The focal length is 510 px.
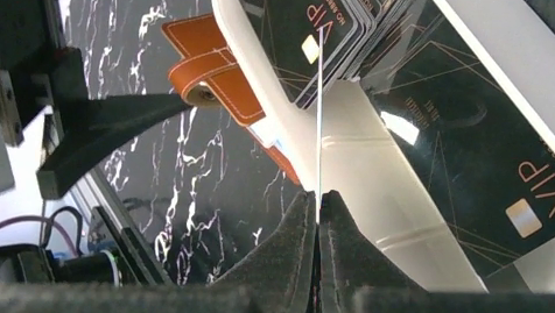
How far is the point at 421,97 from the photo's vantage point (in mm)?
192

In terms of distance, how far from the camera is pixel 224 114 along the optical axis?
0.417m

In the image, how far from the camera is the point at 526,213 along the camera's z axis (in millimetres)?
161

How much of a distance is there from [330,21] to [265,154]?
0.584ft

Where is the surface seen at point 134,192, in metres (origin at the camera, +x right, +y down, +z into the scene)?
(-0.155, 0.039, 0.571)

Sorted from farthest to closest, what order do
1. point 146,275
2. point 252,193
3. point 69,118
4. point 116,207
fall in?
point 116,207, point 146,275, point 252,193, point 69,118

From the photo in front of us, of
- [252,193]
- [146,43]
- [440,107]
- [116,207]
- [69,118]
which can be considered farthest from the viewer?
[116,207]

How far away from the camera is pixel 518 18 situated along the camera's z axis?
18.8cm

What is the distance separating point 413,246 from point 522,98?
9.9cm

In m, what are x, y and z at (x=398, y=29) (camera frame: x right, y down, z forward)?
(0.050, -0.052, 0.203)

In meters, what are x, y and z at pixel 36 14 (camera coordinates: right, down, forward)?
(-0.129, -0.077, 0.281)

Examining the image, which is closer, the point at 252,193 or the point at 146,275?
the point at 252,193

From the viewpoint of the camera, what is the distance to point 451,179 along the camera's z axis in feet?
0.604

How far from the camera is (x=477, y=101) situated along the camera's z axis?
17.3 cm

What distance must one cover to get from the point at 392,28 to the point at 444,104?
0.044 m

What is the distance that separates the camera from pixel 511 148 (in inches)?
6.47

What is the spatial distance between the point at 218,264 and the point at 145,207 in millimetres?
148

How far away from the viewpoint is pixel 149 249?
0.551 m

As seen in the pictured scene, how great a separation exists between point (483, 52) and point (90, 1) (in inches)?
23.71

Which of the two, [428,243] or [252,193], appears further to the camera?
[252,193]

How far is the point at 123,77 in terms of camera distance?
57.8 cm

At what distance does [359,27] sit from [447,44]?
0.037m

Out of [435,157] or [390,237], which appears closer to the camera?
[435,157]
